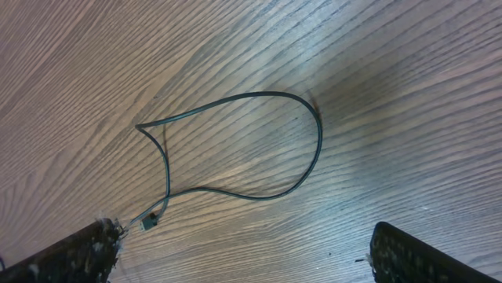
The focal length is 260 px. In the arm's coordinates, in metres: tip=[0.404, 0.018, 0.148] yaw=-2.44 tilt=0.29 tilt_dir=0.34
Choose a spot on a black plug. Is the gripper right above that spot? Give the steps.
Black plug: at (149, 222)
Spot straight below the gripper: (294, 125)
Error right in the picture ≈ -0.177 m
Error up in the picture ≈ -0.144 m
Picture right, in the arm's axes = (cos(yaw), sin(yaw)) = (cos(-2.44), sin(-2.44)) = (-0.764, -0.645)
Picture up, in the arm's axes = (-sin(yaw), cos(yaw)) = (0.645, -0.764)
Move = error right × picture right + error up × picture up = -0.177 × (-0.764, -0.645) + (-0.144) × (0.645, -0.764) = (0.042, 0.224) m
Target = tip + move = (0.404, 0.018) + (0.042, 0.224) = (0.446, 0.242) m
Distance to move = √(0.042² + 0.224²) = 0.228 m
Lined up (within 0.02 m)? 0.228 ≥ 0.02, so no
